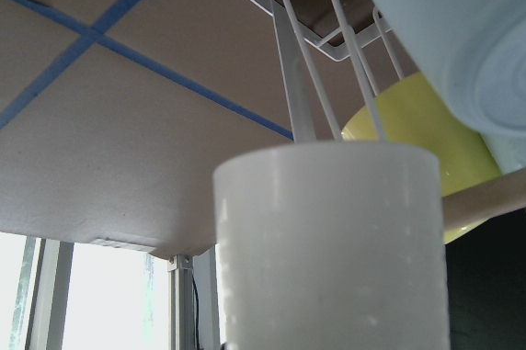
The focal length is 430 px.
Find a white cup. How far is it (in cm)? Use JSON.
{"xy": [330, 249], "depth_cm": 8.7}
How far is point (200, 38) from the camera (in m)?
0.304
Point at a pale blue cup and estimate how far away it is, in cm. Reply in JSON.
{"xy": [477, 9], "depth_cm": 10.3}
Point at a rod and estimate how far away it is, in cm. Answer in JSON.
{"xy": [515, 184], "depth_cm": 15.6}
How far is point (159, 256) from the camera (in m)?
0.728
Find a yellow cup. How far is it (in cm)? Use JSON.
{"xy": [415, 121], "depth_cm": 22.5}
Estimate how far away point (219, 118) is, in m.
0.397
